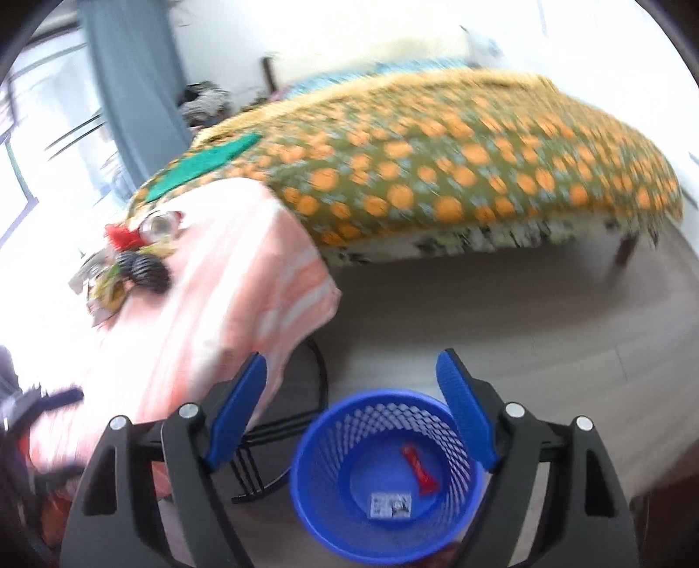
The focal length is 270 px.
**Question:** Does this frame include the orange-dotted bedspread?
**Answer:** Yes.

**Question:** Which is nearer to us in this shot, point [340, 515] or point [553, 348]? Use a full sentence.
**Answer:** When point [340, 515] and point [553, 348] are compared by distance to the camera, the closer is point [340, 515].

**Question:** Give a pixel on a red wrapper, and its distance along the optical axis in millimeters. Don't guess: give absent if it isn't shown.
**Answer:** [420, 470], 431 mm

**Question:** distance from camera to the pink striped cloth at [227, 315]? I need it in millimeters. Roughly is fine. Use a full sentence. Don't guess: give absent if it isn't shown.
**Answer:** Along the camera's viewing axis, the pink striped cloth at [227, 315] is 223 mm out.

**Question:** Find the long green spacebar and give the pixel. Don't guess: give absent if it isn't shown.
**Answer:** absent

**Question:** What's the depth of point [269, 301] in this frame? I need it in millimeters. Roughly is fine. Use a full sentence.
**Answer:** From the lens, point [269, 301] is about 290 mm away.

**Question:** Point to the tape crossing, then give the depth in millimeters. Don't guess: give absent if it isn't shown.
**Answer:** absent

**Question:** Find a blue basket and give the pixel. Don't guess: give absent if it isn't shown.
**Answer:** [345, 420]

